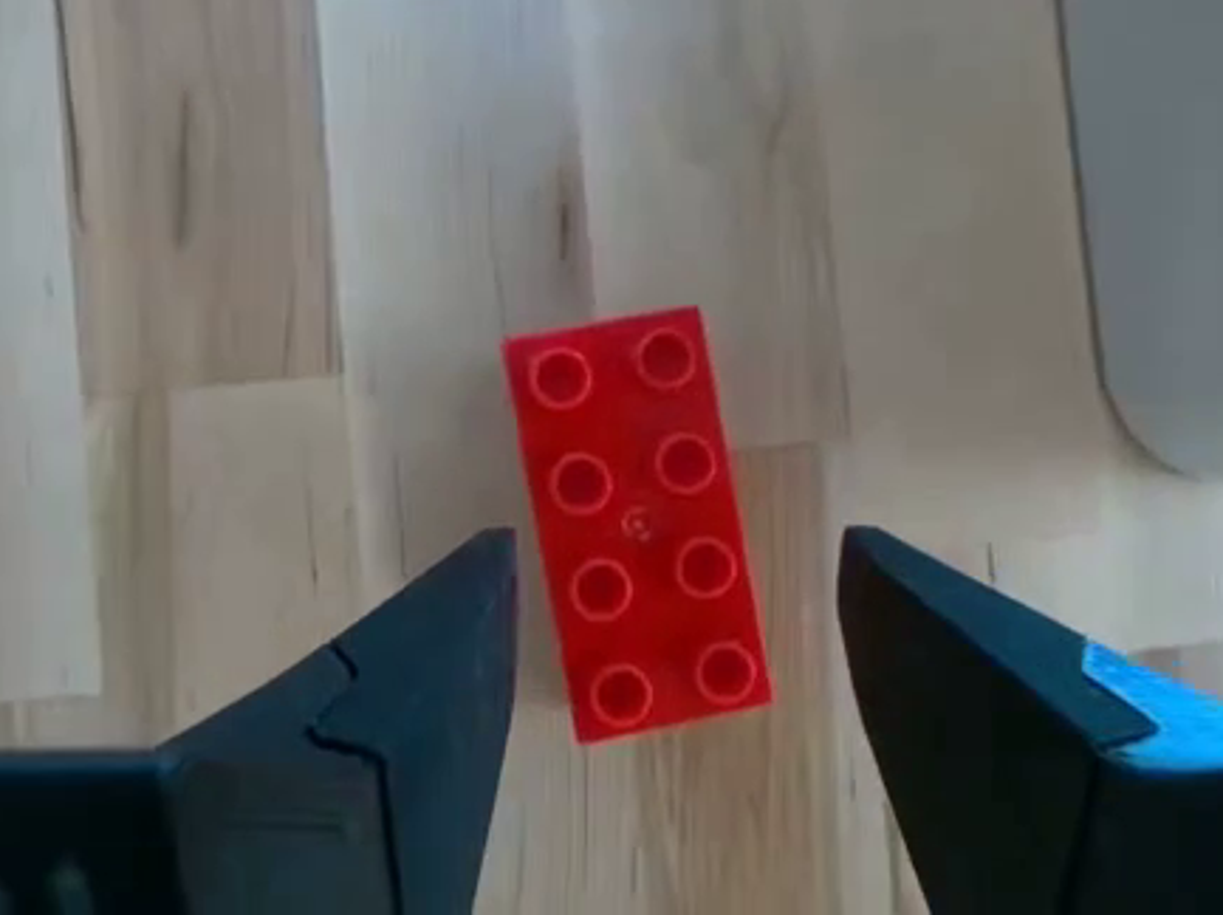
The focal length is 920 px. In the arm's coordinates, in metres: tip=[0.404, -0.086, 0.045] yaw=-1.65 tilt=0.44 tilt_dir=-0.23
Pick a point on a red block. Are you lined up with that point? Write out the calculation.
Red block: at (614, 382)
Going straight down, the gripper lands at: (659, 547)
Offset right in the picture ≈ -0.007 m
Offset up in the picture ≈ 0.024 m
Picture right, in the arm's axes = (cos(yaw), sin(yaw)) = (cos(-1.65), sin(-1.65)) = (-0.079, -0.997)
Picture up, in the arm's axes = (-sin(yaw), cos(yaw)) = (0.997, -0.079)
Move = offset right × picture right + offset up × picture up = -0.007 × (-0.079, -0.997) + 0.024 × (0.997, -0.079) = (0.024, 0.005) m
New position = tip + move = (0.404, -0.086) + (0.024, 0.005) = (0.428, -0.081) m
Distance to move = √(0.024² + 0.005²) = 0.025 m
Lined up (within 0.02 m)? 0.025 ≥ 0.02, so no
